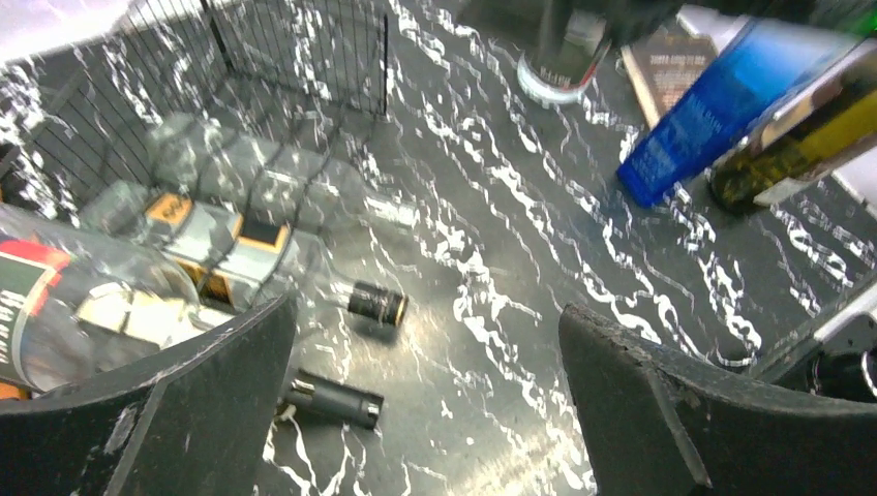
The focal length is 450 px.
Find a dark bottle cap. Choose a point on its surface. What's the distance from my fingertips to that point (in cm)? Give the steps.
Where the fingertips would meet: pixel (423, 305), depth ~ 14.9 cm
Dark bottle cap: pixel (379, 304), depth ~ 37.6 cm
Forward = object depth - fingertip depth = 37.6 - 14.9 = 22.7 cm
Right of the fingertips ~ -4.1 cm
Down from the fingertips ~ 2.6 cm
Total distance = sqrt(forward**2 + right**2 + down**2) = sqrt(22.7**2 + (-4.1)**2 + 2.6**2) = 23.2 cm
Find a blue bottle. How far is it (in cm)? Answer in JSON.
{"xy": [778, 56], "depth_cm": 34.3}
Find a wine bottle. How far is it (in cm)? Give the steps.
Location: (220, 165)
Edge pixels: (148, 144), (415, 224)
Size in pixels = sqrt((415 - 148)**2 + (224 - 144)**2) = 279 px
Actual size ~ 29.7 cm
Distance = focal length * actual size / size in pixels = 450 * 29.7 / 279 = 47.9 cm
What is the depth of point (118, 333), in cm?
23.7
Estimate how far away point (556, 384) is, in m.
0.436
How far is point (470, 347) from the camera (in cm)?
44.0
